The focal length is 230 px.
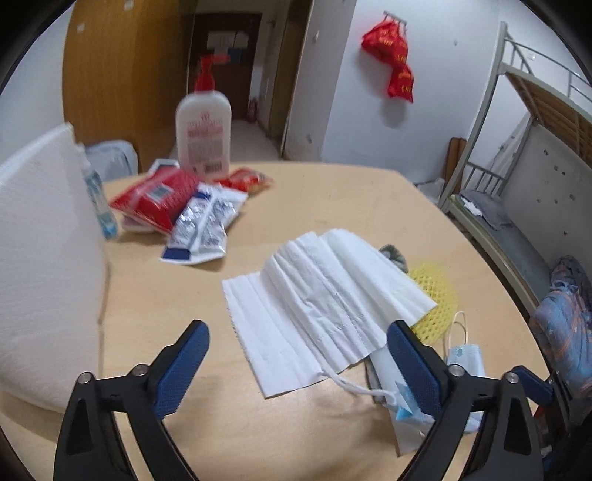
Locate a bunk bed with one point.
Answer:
[524,251]

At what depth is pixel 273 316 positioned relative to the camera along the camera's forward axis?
194mm

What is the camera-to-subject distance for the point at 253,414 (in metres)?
0.135

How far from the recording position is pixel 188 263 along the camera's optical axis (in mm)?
217

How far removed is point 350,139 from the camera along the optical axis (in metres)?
1.457

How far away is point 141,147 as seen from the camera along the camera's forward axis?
3.871ft

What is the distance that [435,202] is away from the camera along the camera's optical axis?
1701mm

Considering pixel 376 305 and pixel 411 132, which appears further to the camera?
pixel 411 132

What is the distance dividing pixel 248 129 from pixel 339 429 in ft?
11.727

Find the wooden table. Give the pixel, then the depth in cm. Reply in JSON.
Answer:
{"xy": [333, 185], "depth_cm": 38.7}

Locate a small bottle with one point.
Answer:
[98, 200]

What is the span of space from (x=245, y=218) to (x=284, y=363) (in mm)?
189

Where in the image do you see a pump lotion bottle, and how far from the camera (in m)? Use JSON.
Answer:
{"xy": [204, 137], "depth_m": 0.267}

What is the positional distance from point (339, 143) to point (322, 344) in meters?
1.591

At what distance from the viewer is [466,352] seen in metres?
0.163

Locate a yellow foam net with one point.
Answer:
[437, 296]

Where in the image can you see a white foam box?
[44,259]

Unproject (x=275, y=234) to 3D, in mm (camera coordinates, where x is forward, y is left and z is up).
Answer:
(272, 26, 29)

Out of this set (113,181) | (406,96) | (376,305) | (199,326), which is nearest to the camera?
(199,326)

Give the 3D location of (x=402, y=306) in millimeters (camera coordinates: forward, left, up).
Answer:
(175, -88, -41)

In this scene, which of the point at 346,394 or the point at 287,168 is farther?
the point at 287,168

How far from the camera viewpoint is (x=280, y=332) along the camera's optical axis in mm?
185
